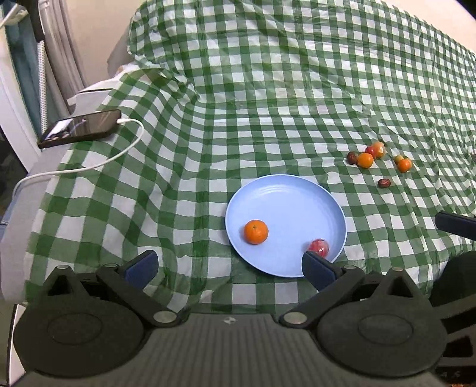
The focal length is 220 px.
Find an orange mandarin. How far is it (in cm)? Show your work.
Location: (256, 232)
Edges: (242, 232), (268, 232)
Apparent size = 268 - 242 = 26 px
Actual size ~ 3.9 cm
Depth = focal length * actual size / apparent size = 220 * 3.9 / 26 = 33.0 cm
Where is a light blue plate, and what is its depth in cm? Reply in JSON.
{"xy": [297, 190], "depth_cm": 40.1}
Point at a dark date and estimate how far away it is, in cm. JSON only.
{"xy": [383, 182], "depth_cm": 39.7}
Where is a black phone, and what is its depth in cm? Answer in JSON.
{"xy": [80, 128], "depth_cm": 29.5}
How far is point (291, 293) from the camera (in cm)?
28.7
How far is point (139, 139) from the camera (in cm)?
37.0
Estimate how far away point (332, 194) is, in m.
0.403
